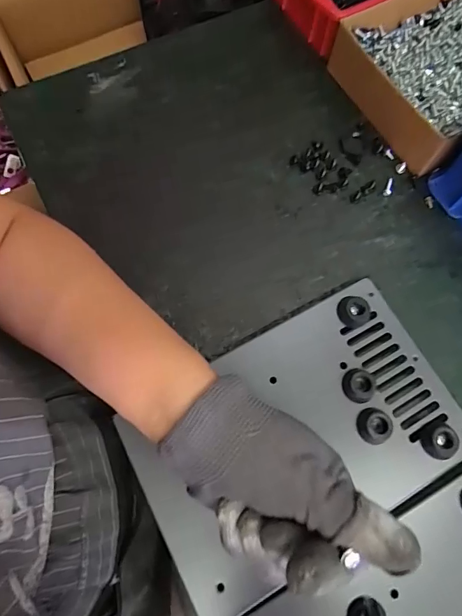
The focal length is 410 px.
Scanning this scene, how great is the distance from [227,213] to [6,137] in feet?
1.773

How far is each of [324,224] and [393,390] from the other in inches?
6.08

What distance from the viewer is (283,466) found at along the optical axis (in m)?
0.202

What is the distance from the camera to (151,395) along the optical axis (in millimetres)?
231

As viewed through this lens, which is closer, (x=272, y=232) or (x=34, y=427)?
(x=34, y=427)

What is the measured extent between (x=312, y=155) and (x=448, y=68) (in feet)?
0.589

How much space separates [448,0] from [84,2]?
0.560m

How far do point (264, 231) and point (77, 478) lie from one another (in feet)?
0.830

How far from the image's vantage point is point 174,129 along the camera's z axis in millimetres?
395

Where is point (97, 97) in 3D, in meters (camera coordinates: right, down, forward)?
(-0.135, -0.215, 0.406)

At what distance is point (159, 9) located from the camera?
0.598 m

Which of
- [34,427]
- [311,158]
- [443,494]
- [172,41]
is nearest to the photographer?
[34,427]

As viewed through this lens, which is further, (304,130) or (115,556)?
(304,130)

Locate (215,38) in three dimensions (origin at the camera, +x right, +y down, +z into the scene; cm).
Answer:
(-1.7, -29.6, 43.0)

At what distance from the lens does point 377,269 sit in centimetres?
36.4

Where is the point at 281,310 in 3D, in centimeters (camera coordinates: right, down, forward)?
(4.3, 0.1, 35.0)

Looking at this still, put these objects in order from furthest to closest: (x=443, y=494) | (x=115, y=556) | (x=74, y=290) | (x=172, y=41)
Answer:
1. (x=172, y=41)
2. (x=115, y=556)
3. (x=443, y=494)
4. (x=74, y=290)

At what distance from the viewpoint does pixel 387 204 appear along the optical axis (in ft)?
1.251

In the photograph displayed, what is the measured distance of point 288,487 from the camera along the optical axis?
200mm

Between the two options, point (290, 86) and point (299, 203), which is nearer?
point (299, 203)

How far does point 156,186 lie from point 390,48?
277mm

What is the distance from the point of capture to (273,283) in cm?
36.0

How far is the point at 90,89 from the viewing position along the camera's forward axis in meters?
0.405
